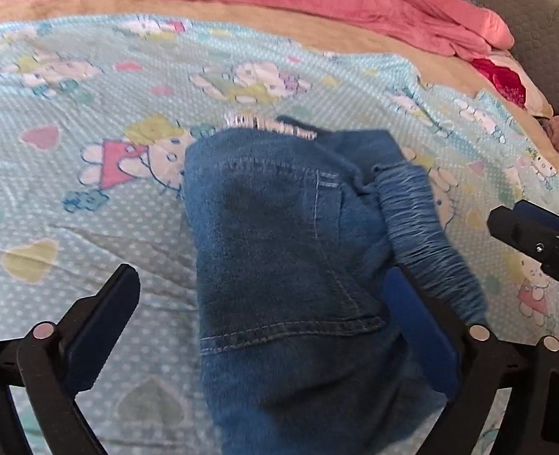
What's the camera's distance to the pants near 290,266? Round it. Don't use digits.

thirteen centimetres

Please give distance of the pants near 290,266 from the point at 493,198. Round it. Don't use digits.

thirty-one centimetres

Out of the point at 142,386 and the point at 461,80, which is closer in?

the point at 142,386

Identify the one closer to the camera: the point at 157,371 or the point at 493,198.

the point at 157,371

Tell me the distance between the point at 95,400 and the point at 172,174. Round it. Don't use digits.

fifteen centimetres

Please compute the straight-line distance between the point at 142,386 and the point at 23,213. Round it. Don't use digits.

thirteen centimetres

